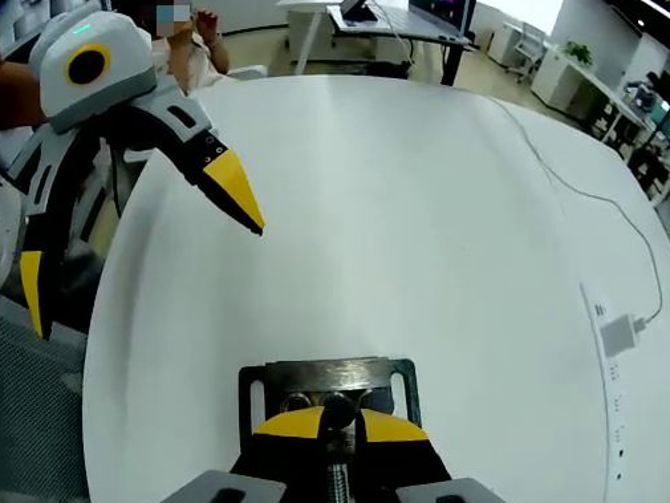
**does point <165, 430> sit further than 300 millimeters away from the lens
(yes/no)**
no

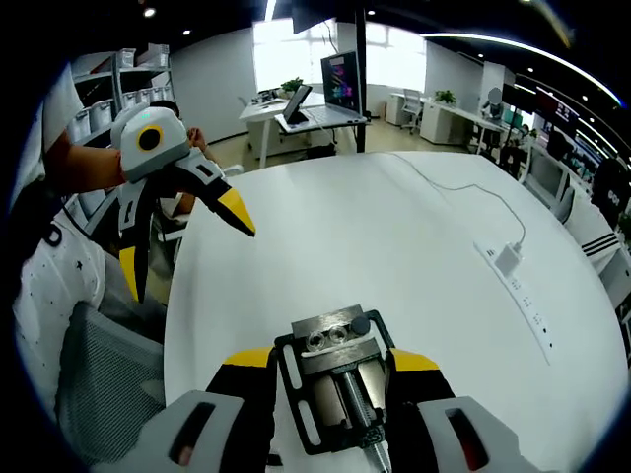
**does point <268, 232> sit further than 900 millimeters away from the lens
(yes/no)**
no

